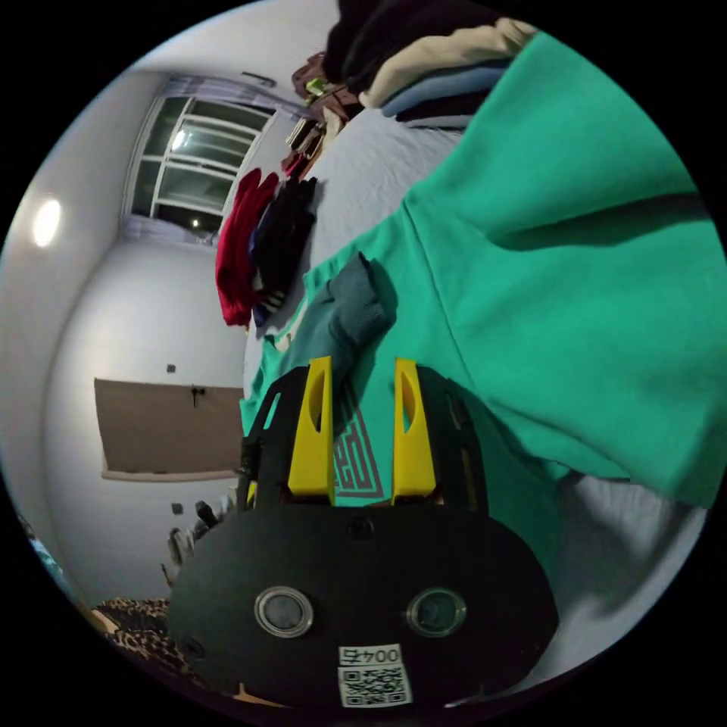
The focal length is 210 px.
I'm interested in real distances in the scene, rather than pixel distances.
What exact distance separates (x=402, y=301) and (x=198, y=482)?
7.888 ft

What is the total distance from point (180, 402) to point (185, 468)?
67.4 centimetres

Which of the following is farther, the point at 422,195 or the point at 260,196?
the point at 260,196

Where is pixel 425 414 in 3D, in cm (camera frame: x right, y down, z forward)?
(2.5, 1.9, 8.4)

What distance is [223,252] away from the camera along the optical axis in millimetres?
331

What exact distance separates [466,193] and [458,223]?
0.036 metres

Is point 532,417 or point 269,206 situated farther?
point 269,206

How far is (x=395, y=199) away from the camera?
205 mm

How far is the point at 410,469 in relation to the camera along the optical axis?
0.066 metres

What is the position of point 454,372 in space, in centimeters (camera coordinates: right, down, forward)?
(6.0, 0.3, 13.2)

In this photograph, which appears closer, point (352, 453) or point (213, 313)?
point (352, 453)

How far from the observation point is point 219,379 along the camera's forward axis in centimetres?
218.4

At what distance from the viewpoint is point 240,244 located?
1.130 feet

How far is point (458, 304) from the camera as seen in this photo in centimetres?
12.9

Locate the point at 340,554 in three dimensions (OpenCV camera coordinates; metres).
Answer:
(-0.006, 0.045, 0.039)

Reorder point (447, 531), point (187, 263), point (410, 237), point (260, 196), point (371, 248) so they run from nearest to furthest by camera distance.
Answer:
1. point (447, 531)
2. point (410, 237)
3. point (371, 248)
4. point (260, 196)
5. point (187, 263)

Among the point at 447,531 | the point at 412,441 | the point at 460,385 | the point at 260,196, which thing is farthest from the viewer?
the point at 260,196

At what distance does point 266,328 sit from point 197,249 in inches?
148.10

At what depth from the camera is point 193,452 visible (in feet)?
4.944

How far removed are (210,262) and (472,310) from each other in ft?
13.180

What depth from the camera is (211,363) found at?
2.199 meters

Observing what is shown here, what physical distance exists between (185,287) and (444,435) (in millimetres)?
3643

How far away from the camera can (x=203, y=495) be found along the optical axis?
143.3cm
